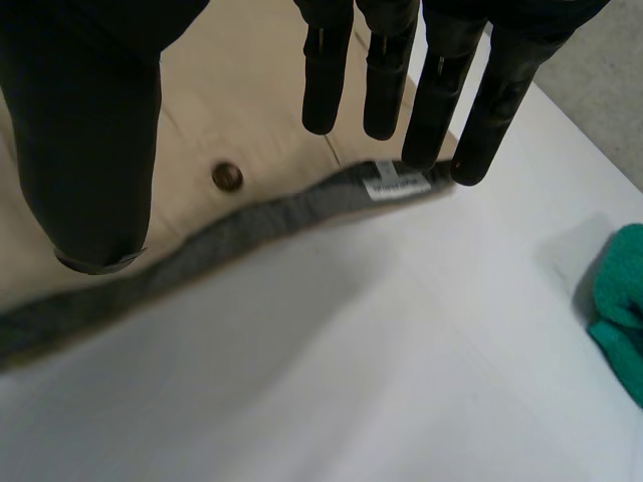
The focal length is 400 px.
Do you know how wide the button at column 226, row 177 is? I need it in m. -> 0.022 m
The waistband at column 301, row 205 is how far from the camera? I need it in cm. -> 25.6 cm
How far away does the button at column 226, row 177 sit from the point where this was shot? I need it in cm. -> 24.0 cm
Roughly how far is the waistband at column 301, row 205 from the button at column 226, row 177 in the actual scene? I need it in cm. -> 5.0 cm
